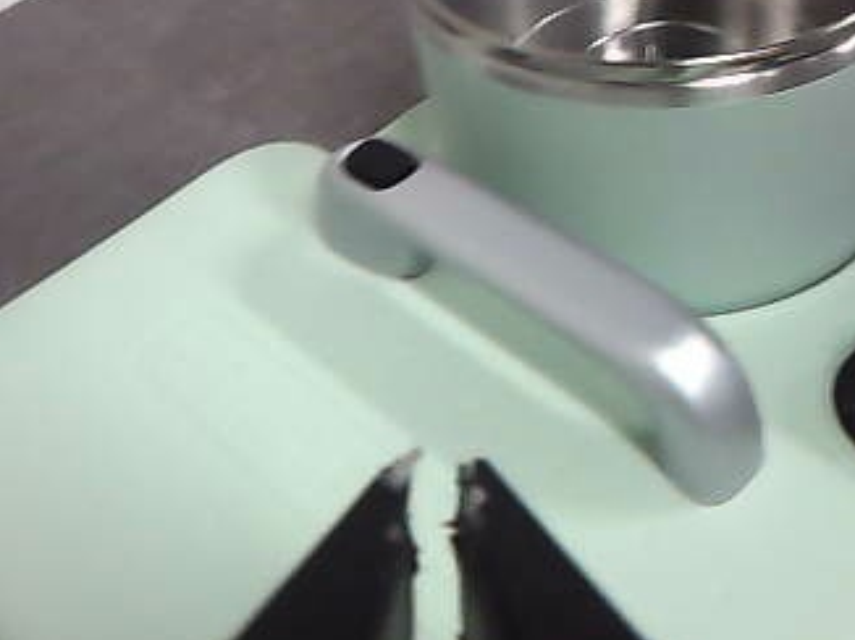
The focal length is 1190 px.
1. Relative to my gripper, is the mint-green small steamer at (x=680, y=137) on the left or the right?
right
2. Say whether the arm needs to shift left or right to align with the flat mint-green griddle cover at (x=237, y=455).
left
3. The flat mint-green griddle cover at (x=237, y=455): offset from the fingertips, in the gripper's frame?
53 mm to the left, 95 mm down and 163 mm forward
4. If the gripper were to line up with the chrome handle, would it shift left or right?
right
